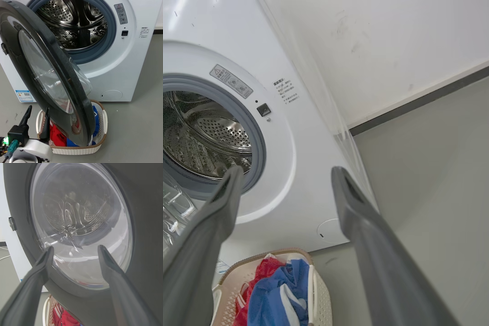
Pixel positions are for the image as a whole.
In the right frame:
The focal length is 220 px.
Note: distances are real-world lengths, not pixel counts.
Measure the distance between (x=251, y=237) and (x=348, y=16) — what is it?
85.5 cm

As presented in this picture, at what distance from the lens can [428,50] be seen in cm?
94.3

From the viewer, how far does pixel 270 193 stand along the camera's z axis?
1.852 feet

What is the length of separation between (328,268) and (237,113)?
0.507 meters

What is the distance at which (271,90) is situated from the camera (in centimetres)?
39.3

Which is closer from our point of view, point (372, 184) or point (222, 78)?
point (222, 78)

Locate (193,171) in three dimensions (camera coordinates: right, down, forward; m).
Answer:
(-0.400, 0.024, 0.623)

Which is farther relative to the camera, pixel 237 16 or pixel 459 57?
pixel 459 57

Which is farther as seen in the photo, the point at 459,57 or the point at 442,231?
the point at 459,57

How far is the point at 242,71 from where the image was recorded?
38.2 cm

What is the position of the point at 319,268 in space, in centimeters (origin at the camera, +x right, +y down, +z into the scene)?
(-2.1, 31.4, 67.7)

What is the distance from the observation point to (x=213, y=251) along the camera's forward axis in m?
0.073

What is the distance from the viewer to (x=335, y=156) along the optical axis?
0.488 meters

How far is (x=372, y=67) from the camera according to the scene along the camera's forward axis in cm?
96.1

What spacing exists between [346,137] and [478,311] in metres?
0.492

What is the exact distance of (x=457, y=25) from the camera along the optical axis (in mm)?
901

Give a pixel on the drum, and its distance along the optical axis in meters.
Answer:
(197, 135), 0.838 meters

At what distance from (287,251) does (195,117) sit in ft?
2.053
